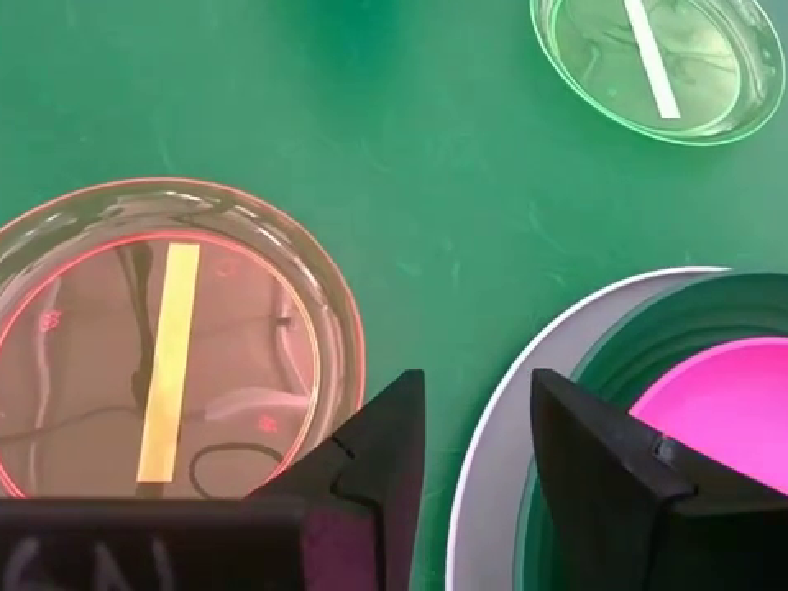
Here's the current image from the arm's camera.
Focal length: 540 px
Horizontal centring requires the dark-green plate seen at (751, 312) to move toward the left.
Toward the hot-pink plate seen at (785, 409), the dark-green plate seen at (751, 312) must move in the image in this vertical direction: down.
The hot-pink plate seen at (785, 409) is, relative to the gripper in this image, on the right.
